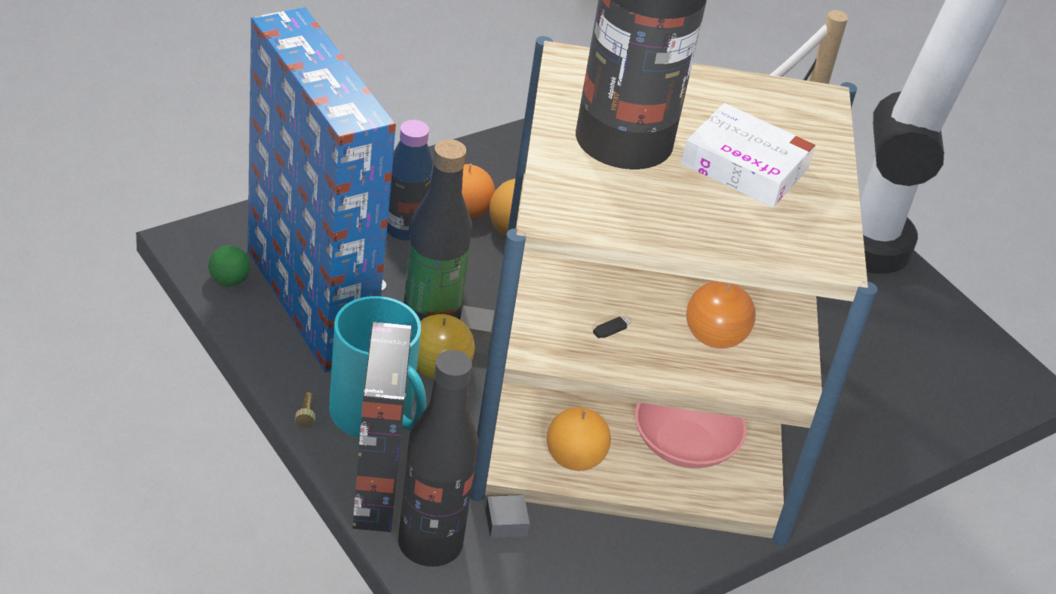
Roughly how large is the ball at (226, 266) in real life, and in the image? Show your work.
Actual span ≈ 4.1 cm
Edges: (208, 266), (249, 266)
Span in the image = 249 - 208 = 41 px
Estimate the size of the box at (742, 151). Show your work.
Actual span ≈ 9.8 cm
Edges: (697, 130), (799, 178)
Span in the image = √((799 - 697)² + (178 - 130)²) = 113 px
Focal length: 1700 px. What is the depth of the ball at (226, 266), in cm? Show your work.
Depth = focal length × actual span / span in the image = 1700 × 4.1 / 41 = 170.0 cm
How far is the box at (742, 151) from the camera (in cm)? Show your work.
Depth = focal length × actual span / span in the image = 1700 × 9.8 / 113 = 147.4 cm
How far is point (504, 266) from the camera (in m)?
1.405
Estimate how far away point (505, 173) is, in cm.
197.1
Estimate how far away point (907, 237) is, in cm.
191.7
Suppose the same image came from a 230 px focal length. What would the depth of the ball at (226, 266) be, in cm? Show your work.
Depth = focal length × actual span / span in the image = 230 × 4.1 / 41 = 23.0 cm
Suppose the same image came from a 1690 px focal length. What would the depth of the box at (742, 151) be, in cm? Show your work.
Depth = focal length × actual span / span in the image = 1690 × 9.8 / 113 = 146.6 cm
